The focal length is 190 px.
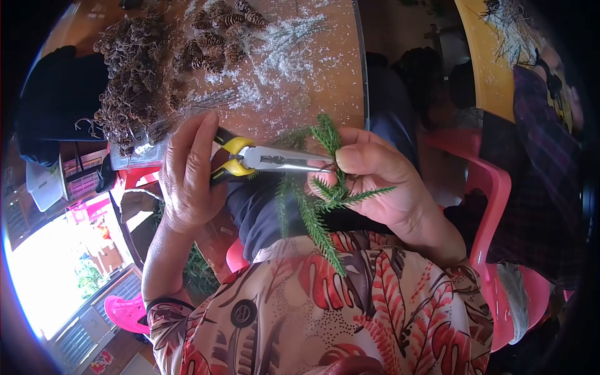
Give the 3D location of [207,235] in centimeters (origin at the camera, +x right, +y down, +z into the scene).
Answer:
(-24.2, 11.6, 47.3)

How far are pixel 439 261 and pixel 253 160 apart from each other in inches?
10.16

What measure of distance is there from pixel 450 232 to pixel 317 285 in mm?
188

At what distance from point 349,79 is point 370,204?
0.164m

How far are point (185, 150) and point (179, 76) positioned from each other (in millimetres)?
263

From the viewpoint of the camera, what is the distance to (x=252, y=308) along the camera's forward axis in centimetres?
19.4

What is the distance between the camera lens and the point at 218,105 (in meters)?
0.271

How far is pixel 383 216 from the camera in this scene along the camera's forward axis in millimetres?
171

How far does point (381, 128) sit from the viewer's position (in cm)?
32.9

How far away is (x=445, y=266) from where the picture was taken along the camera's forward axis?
0.639 feet

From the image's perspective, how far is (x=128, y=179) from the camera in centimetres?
54.6

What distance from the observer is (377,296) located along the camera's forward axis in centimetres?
17.1

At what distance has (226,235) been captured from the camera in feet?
1.741

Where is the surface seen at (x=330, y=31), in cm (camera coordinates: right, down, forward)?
(4.6, -22.3, 19.3)

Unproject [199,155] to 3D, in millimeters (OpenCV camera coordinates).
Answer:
(-80, -31, 141)

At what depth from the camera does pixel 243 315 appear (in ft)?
0.618
